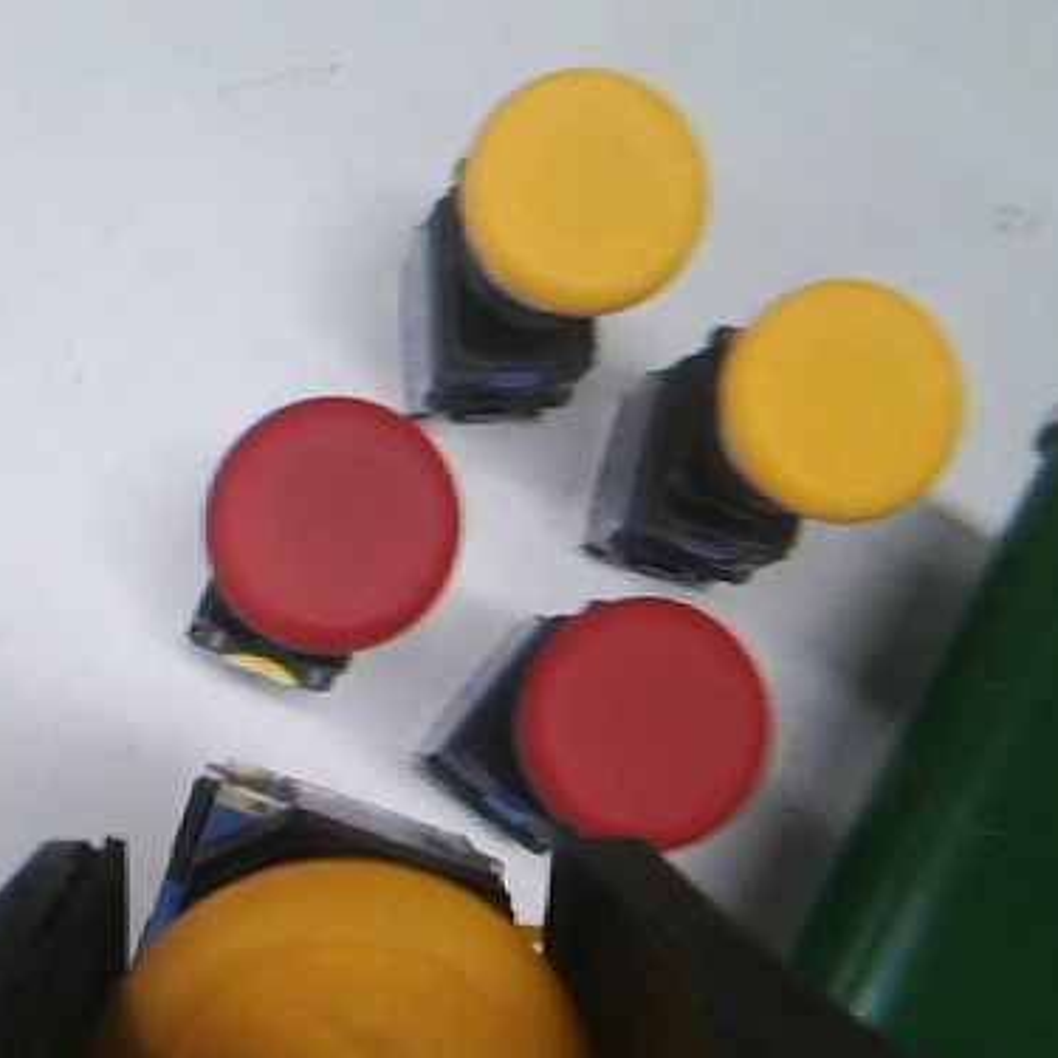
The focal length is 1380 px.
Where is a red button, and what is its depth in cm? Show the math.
Location: (334, 514)
Edge pixels: (332, 399), (332, 653)
Size in the image = 653 - 399 = 254 px
Physical size ≈ 3.7 cm
Depth = focal length · physical size / size in the image = 1380 · 3.7 / 254 = 20.1 cm
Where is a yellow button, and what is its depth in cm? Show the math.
Location: (585, 170)
Edge pixels: (528, 305), (639, 83)
Size in the image = √((639 - 528)² + (305 - 83)²) = 248 px
Physical size ≈ 3.8 cm
Depth = focal length · physical size / size in the image = 1380 · 3.8 / 248 = 21.1 cm
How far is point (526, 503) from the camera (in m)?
0.282
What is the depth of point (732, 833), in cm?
27.9
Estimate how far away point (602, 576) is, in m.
0.283
